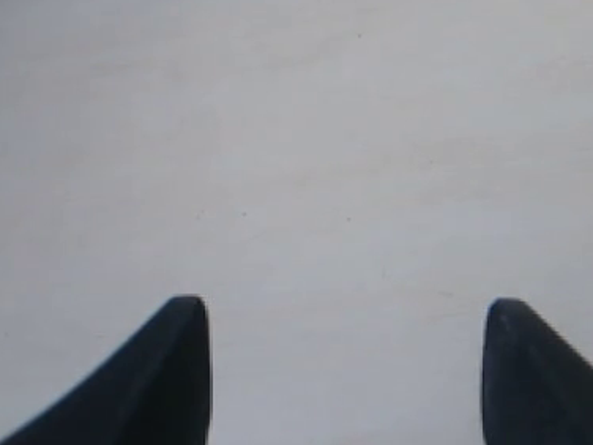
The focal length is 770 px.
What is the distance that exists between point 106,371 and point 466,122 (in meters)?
0.396

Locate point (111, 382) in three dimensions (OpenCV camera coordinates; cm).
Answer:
(-2.1, 1.8, 9.3)

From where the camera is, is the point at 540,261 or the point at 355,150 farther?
the point at 355,150

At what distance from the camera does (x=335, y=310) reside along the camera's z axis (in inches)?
16.46

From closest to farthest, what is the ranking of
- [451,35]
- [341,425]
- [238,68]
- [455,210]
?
1. [341,425]
2. [455,210]
3. [451,35]
4. [238,68]

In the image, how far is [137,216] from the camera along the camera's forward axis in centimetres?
48.9

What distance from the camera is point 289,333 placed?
1.368ft

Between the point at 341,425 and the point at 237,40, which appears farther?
the point at 237,40

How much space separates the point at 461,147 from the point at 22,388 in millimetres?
278

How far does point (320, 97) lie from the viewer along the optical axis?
50.7 centimetres

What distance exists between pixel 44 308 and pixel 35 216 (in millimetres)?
71

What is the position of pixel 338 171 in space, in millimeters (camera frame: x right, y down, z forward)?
(25, -31, 468)

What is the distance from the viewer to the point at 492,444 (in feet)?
0.373

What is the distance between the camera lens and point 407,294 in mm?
411

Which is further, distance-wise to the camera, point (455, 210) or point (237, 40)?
point (237, 40)

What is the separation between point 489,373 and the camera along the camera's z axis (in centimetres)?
11.4

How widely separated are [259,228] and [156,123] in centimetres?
12.4

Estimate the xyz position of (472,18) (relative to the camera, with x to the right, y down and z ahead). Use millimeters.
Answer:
(119, -138, 512)

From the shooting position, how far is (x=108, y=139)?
53.3 cm

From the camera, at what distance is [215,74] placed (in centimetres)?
54.4

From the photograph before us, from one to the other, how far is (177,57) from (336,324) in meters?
0.254

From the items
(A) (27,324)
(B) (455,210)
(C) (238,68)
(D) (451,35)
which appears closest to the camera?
(B) (455,210)

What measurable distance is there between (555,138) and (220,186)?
20.4 cm
